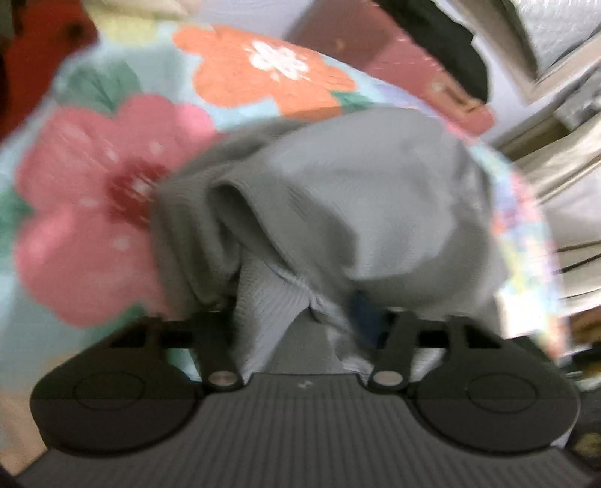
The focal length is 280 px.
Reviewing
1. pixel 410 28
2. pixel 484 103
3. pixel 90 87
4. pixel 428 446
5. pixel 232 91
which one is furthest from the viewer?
pixel 484 103

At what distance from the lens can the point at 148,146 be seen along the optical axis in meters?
0.12

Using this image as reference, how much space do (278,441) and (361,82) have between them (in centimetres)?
28.7

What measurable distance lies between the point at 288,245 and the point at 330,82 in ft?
0.58

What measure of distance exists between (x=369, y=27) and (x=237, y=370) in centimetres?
49.1

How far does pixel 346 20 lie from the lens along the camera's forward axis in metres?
0.40

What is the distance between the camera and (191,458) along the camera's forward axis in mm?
35

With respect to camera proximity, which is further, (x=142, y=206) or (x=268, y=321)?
(x=142, y=206)

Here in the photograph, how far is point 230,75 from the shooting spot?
159 millimetres

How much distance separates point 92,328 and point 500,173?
23.82 inches

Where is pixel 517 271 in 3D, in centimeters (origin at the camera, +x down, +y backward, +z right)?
(5.5, -32.3, 31.4)

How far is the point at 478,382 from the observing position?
0.05 metres

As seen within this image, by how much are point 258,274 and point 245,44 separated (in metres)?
0.18

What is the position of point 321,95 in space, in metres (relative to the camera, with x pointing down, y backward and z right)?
(-0.111, -0.203, 0.014)

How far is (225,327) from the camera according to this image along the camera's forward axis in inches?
3.37

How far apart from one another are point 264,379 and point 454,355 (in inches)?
2.00

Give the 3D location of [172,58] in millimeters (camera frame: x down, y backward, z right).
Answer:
(-113, -138, -84)

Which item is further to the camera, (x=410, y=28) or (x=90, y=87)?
(x=410, y=28)

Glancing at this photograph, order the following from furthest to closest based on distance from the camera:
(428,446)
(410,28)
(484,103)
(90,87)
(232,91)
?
(484,103) → (410,28) → (232,91) → (90,87) → (428,446)

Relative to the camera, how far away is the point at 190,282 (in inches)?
4.08

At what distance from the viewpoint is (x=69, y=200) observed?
0.303ft

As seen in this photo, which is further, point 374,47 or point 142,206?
point 374,47

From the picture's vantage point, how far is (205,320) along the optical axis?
88 mm
